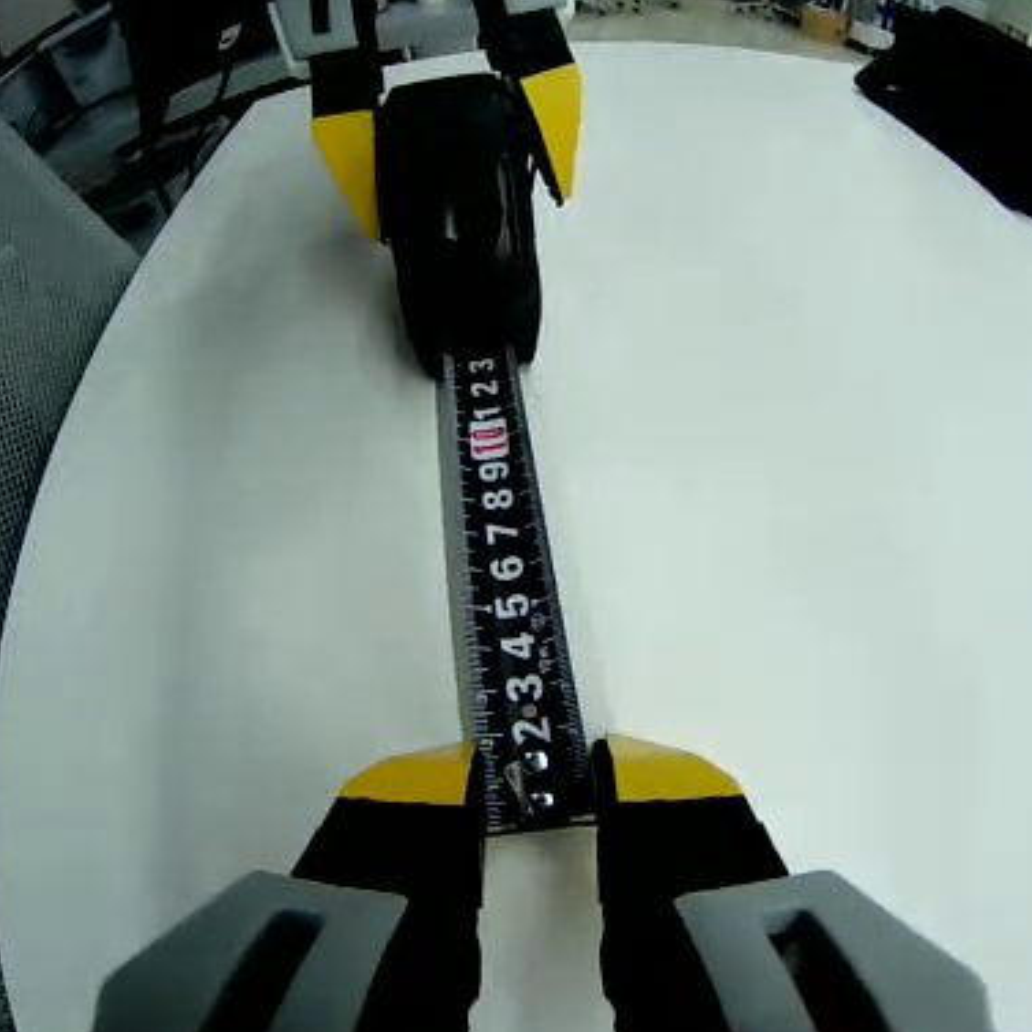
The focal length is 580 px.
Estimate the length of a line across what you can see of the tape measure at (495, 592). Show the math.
Real size ~ 2.5 cm
Endpoints: (453, 601), (553, 582)
Size in pixels = sqrt((553 - 453)**2 + (601 - 582)**2) = 102 px
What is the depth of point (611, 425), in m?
0.176
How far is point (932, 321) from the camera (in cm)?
19.9
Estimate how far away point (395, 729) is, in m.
0.129
